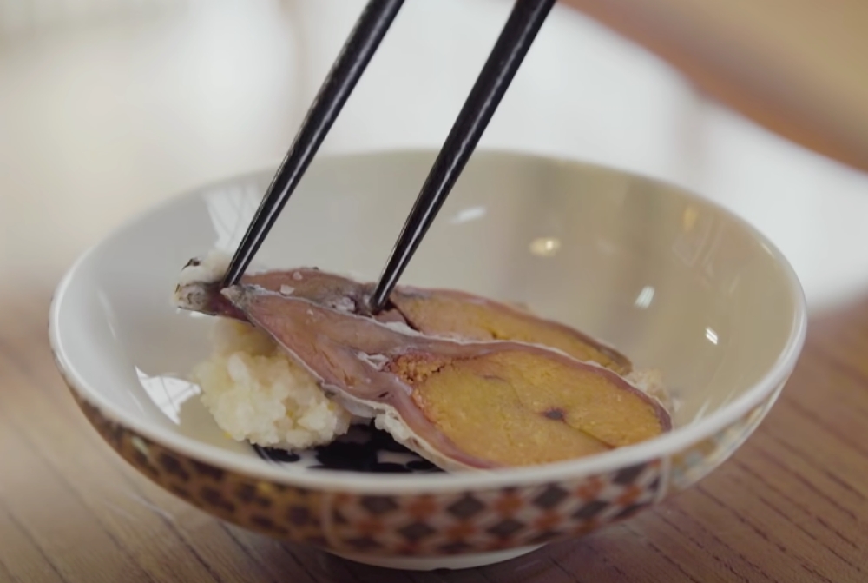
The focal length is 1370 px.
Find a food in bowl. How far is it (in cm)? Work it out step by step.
Position in the image: (410, 372)
Edges: (174, 299), (667, 414)
Size in the image = sqrt((667 - 174)^2 + (414 - 299)^2) = 506 px
True size ≈ 8.9 cm
Distance = focal length * true size / size in the image = 1370 * 8.9 / 506 = 24.1 cm
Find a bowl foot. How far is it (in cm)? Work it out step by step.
Position in the image: (438, 560)
Edges: (329, 552), (542, 545)
Size in the image = sqrt((542 - 329)^2 + (552 - 545)^2) = 213 px
True size ≈ 3.4 cm
Distance = focal length * true size / size in the image = 1370 * 3.4 / 213 = 21.9 cm
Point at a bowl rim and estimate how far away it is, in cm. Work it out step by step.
Position in the image: (476, 476)
Edges: (59, 367), (793, 367)
Size in the image = 793 - 59 = 734 px
True size ≈ 10.6 cm
Distance = focal length * true size / size in the image = 1370 * 10.6 / 734 = 19.8 cm
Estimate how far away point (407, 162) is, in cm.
30.1
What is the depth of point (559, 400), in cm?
23.8
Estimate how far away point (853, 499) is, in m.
0.246
